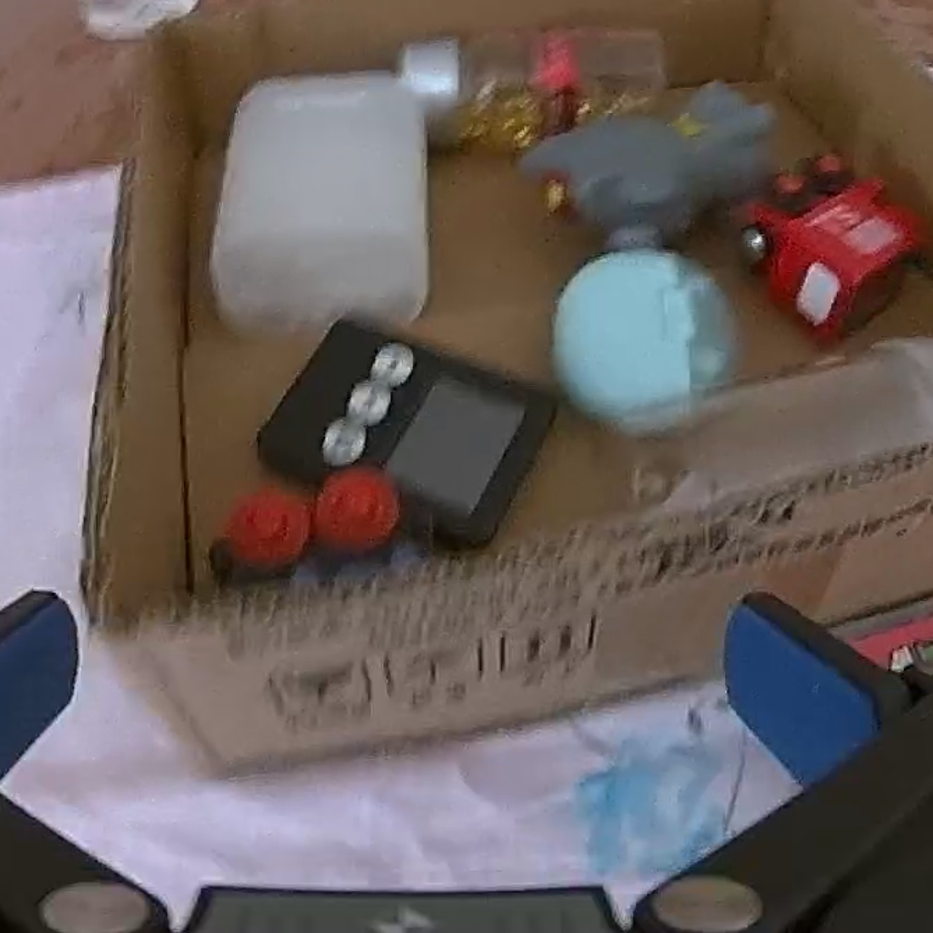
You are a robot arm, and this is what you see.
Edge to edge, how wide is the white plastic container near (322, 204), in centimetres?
That'd be about 6 centimetres.
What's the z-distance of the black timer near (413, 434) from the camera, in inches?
Roughly 11 inches.
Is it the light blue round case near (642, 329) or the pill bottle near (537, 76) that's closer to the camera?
I'd say the light blue round case.
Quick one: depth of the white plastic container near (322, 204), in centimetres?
Maybe 29 centimetres.
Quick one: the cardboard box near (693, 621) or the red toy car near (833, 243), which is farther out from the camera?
It would be the red toy car.
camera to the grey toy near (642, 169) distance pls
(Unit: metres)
Maybe 0.30 metres.
